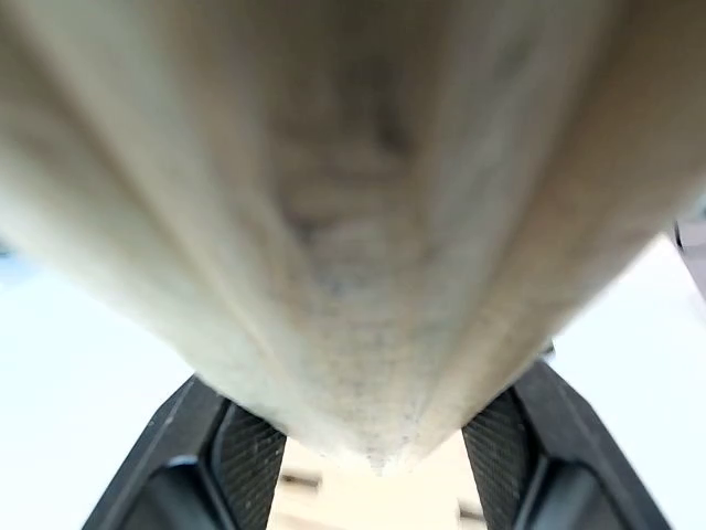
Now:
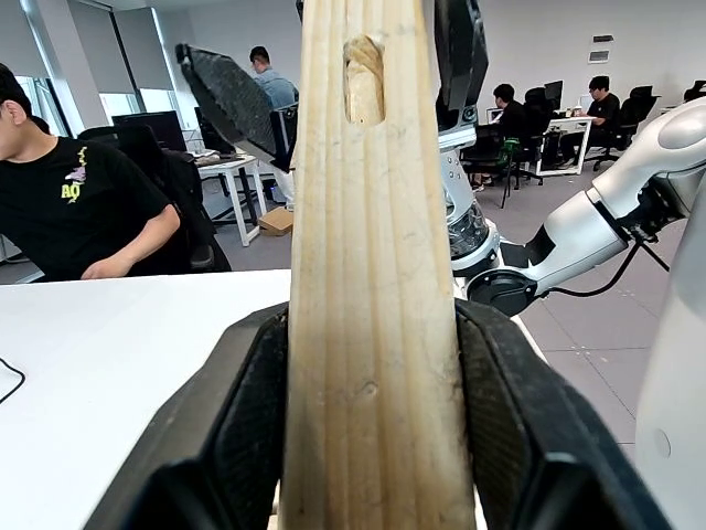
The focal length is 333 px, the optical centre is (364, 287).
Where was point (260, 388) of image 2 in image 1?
on the gripper
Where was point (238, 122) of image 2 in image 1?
moved
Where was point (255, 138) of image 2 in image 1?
moved
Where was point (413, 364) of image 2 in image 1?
moved
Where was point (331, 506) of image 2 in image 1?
moved
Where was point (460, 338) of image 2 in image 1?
on the gripper
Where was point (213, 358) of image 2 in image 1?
on the gripper
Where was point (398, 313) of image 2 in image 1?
moved
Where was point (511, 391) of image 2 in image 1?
on the gripper
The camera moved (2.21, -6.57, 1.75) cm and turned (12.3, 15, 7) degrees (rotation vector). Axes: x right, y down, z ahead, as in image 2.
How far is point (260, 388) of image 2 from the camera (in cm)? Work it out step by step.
Same point in image 1: it moves with the camera, so can't triangulate
Estimated depth ≈ 6.5 cm
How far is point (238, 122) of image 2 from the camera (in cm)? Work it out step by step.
Same point in image 1: it moved, so can't triangulate
Estimated depth ≈ 11.1 cm
